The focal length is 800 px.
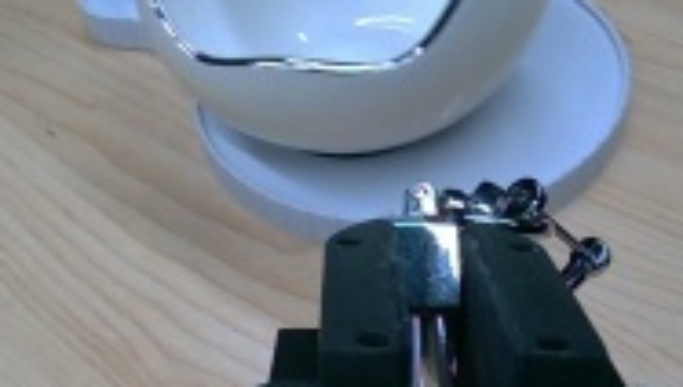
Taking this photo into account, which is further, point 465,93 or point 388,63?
point 465,93

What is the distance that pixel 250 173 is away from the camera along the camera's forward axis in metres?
0.285

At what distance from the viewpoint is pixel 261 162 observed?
0.288 m

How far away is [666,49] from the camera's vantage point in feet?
1.081

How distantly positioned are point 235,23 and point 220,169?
2.29 inches

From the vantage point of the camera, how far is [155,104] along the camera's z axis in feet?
1.122

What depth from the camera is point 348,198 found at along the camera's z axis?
269mm

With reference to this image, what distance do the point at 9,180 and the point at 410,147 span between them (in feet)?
0.525

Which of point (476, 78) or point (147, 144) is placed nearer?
point (476, 78)

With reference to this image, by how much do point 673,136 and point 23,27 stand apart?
0.302m

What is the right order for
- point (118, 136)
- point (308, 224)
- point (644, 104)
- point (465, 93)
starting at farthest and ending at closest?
1. point (118, 136)
2. point (644, 104)
3. point (308, 224)
4. point (465, 93)

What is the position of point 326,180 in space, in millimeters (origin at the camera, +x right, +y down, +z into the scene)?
(-5, -4, 278)

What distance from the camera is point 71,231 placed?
0.963 feet

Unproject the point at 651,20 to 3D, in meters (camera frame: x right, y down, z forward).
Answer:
(0.134, -0.074, 0.346)

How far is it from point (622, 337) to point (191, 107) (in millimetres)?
196

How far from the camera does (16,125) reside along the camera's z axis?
0.344 meters

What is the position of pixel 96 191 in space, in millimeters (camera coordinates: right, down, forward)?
(-93, 0, 308)

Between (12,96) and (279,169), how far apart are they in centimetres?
14.7

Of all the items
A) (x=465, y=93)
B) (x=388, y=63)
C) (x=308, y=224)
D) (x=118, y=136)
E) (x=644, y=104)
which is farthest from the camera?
(x=118, y=136)

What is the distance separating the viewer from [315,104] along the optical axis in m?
0.235

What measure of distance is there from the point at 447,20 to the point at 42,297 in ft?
0.538

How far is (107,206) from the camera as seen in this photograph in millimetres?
302

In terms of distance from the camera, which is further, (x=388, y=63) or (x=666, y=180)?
(x=666, y=180)
